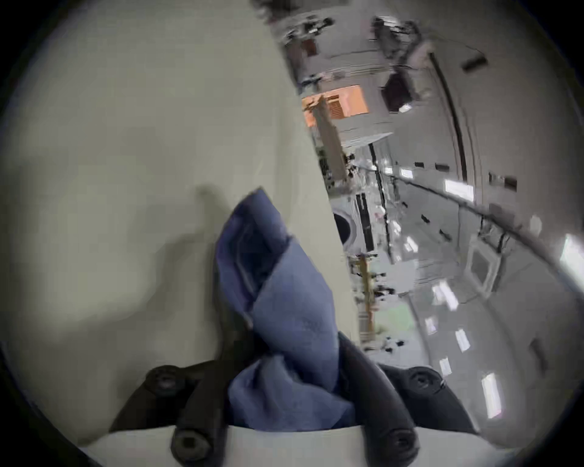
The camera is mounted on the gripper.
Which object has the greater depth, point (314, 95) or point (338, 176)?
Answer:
point (314, 95)
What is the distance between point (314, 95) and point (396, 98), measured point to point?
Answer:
approximately 2.73 metres
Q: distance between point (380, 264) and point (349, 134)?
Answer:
approximately 5.25 metres
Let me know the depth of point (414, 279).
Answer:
approximately 5.78 metres
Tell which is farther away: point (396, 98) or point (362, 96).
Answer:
point (362, 96)
